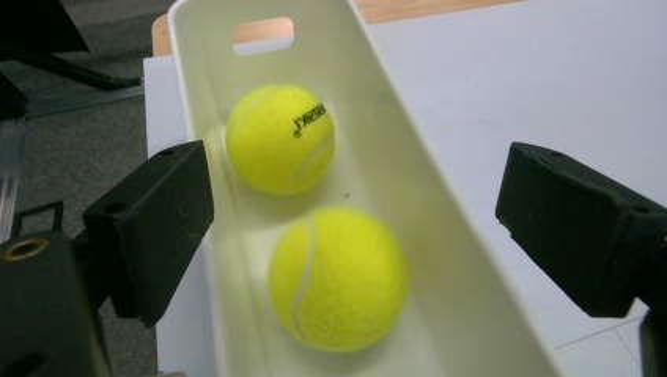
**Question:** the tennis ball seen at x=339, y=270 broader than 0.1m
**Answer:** Nope

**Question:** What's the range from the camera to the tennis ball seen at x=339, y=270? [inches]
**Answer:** Roughly 5.9in

